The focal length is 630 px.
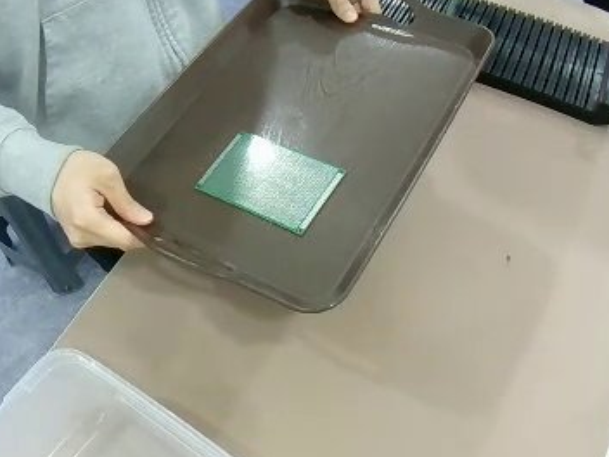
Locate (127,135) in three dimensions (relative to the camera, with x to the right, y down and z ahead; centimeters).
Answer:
(-18.0, -9.8, 62.2)

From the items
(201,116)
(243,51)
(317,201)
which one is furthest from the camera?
(243,51)

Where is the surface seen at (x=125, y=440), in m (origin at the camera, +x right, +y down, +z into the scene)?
(-0.184, 0.219, 0.602)

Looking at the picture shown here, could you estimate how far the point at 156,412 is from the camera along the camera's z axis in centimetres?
52.1

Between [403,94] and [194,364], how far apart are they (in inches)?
14.12

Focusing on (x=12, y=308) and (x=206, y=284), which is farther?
(x=12, y=308)

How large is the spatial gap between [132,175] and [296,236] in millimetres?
198

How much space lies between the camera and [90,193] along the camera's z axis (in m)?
0.52

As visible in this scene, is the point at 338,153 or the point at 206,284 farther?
the point at 206,284

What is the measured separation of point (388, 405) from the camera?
23.92 inches

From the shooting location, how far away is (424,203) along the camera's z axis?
2.452ft

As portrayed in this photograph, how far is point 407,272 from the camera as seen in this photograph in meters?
0.69

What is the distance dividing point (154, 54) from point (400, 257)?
0.37m

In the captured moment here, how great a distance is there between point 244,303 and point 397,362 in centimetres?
18.0

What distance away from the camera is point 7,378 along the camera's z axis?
159.1 centimetres

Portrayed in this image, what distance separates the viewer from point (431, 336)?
0.65 m

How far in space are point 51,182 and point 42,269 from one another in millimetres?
1268

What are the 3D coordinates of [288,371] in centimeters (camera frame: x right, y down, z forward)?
(-1.5, 14.7, 63.5)

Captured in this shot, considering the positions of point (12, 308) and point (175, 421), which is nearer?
point (175, 421)

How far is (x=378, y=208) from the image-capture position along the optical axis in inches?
22.01

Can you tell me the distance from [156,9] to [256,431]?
1.584ft

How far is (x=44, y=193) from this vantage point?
1.746ft

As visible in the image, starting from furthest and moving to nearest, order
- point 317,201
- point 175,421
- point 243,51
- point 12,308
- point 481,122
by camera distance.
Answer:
point 12,308, point 481,122, point 243,51, point 317,201, point 175,421
